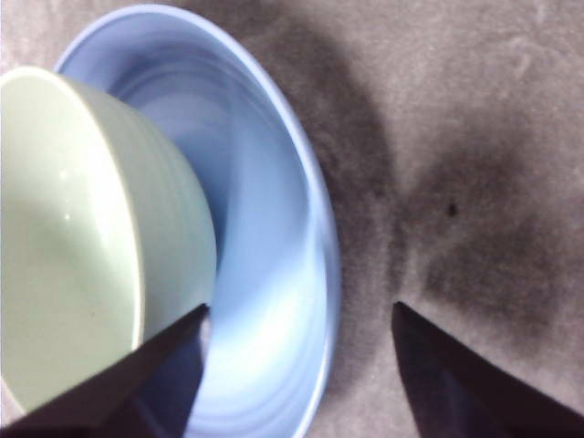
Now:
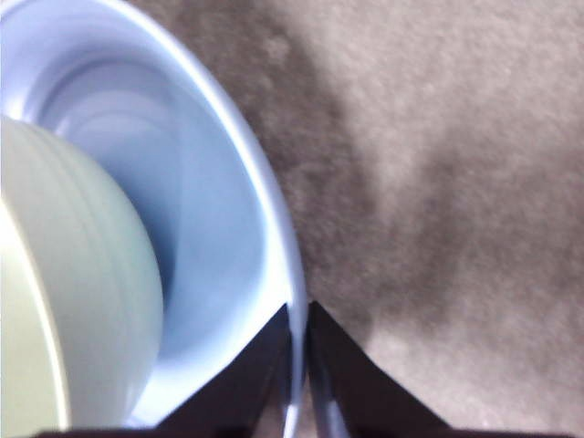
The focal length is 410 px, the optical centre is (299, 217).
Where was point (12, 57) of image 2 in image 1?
out of view
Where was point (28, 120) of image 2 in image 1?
out of view
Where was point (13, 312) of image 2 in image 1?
out of view
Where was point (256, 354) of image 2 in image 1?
on the gripper
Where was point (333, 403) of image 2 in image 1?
on the gripper
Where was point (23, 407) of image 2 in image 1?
out of view
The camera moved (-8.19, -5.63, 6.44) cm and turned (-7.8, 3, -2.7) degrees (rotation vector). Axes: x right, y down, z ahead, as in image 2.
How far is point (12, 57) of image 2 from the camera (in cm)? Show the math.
Match in image 1: out of view, so can't triangulate
Depth: about 14.7 cm
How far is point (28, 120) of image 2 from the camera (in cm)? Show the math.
Match in image 1: out of view, so can't triangulate
Depth: about 16.2 cm
